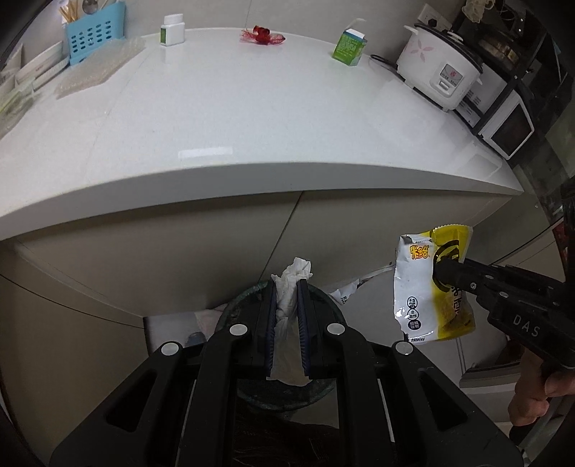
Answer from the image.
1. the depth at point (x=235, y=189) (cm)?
about 17.2 centimeters
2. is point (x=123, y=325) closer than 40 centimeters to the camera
nope
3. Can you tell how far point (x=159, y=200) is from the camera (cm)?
about 15.3 centimeters
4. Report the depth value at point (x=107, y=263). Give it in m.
about 0.250 meters
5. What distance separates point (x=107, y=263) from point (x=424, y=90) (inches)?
about 31.3 inches
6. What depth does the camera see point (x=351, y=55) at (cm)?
about 33.2 centimeters
